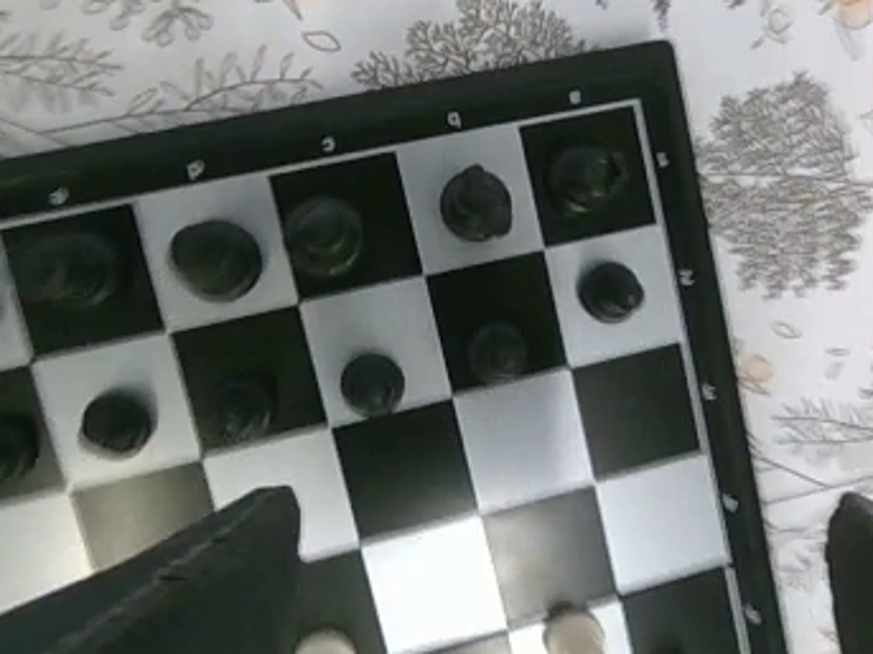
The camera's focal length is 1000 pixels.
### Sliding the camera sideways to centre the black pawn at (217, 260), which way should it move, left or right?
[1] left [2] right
[1]

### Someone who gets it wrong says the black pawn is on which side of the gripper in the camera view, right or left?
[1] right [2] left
[1]

